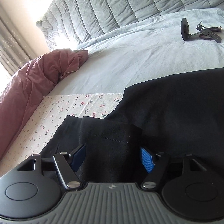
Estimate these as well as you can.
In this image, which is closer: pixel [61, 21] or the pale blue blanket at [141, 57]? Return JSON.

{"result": "pale blue blanket at [141, 57]"}

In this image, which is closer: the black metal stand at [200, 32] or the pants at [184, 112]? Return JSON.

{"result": "pants"}

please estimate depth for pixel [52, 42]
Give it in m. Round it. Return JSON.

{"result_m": 1.16}

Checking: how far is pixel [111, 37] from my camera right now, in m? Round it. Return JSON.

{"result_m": 0.69}

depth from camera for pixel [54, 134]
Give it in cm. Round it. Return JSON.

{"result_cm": 29}

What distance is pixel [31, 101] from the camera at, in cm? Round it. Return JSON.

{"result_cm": 52}

